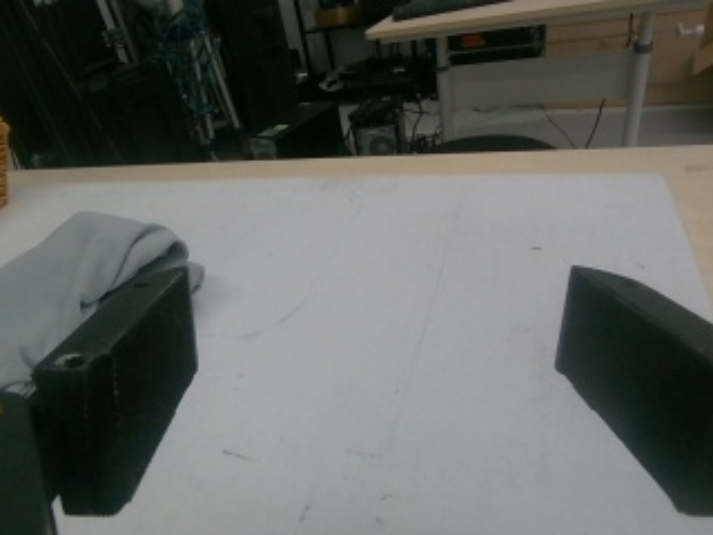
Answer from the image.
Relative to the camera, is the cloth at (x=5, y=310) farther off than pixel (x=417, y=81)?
no
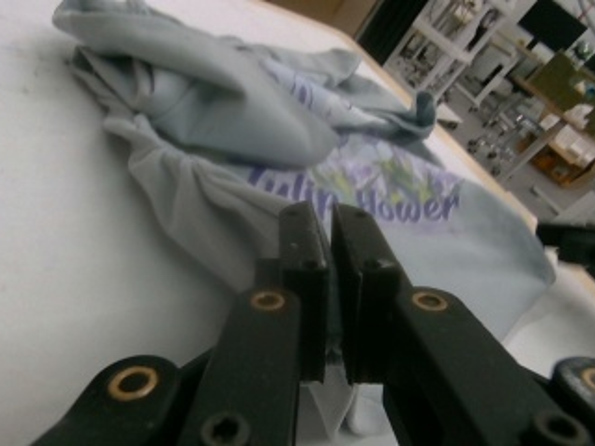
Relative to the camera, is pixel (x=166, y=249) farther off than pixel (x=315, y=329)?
yes
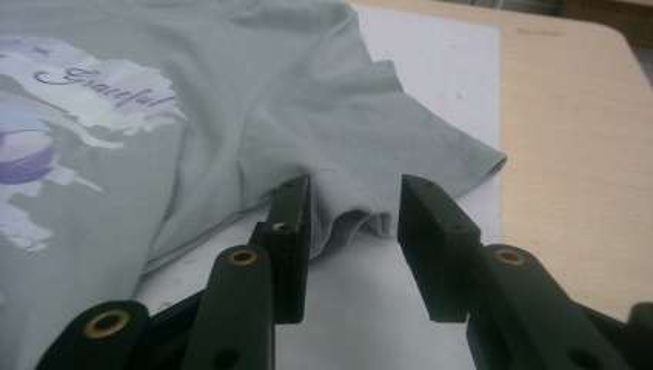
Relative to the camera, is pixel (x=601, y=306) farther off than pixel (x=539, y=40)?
no
